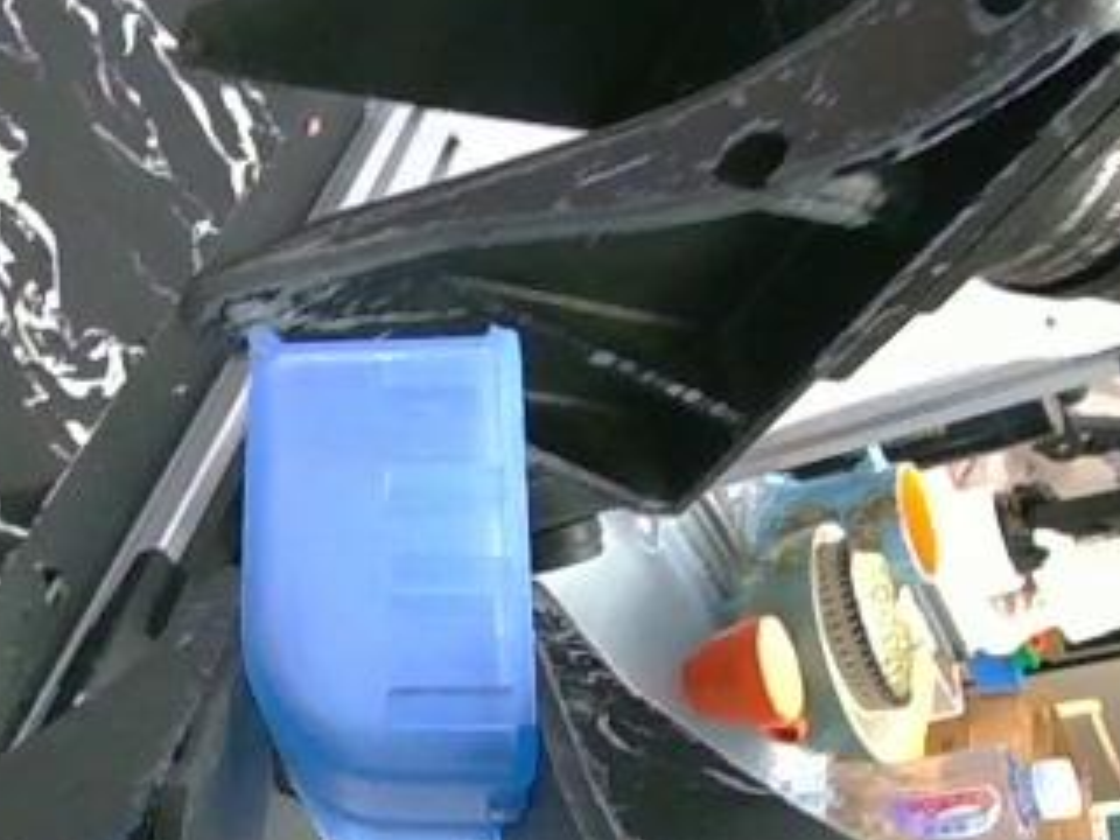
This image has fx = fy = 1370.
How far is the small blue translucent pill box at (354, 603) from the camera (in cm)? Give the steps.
Real size ≈ 2.2 cm
Edge pixels: (242, 605), (529, 601)
Apparent size = sqrt((529 - 242)^2 + (605 - 601)^2) = 287 px
Distance = focal length * real size / apparent size = 1370 * 2.2 / 287 = 10.5 cm
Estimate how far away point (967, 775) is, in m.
0.78
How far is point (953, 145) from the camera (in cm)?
16.0
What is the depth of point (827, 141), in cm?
15.5
